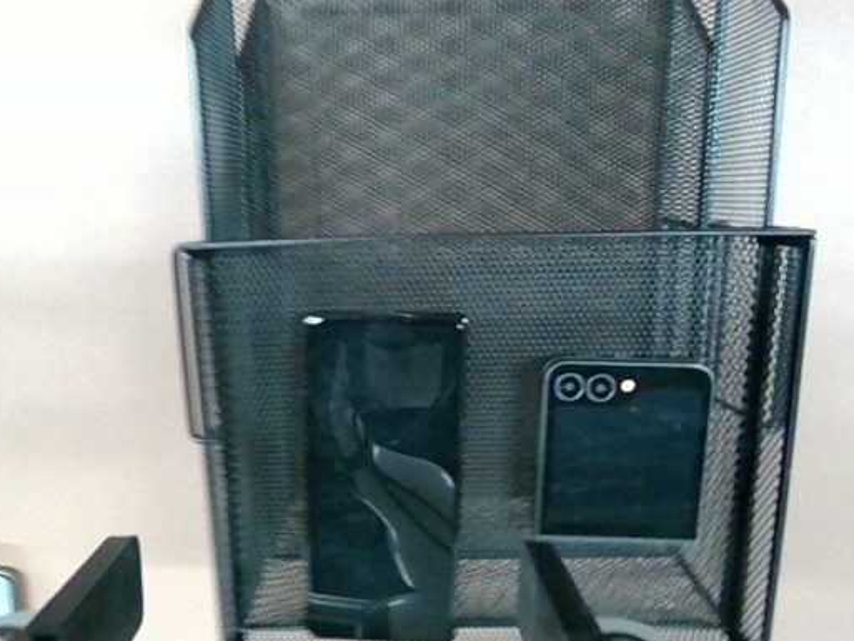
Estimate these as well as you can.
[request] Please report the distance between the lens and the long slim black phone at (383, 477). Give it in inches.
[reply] 11.3
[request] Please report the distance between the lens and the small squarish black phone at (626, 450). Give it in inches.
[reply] 11.0
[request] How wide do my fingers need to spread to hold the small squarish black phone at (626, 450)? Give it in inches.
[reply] 2.8
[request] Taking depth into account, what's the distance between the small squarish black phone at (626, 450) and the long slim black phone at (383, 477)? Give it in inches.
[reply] 4.2
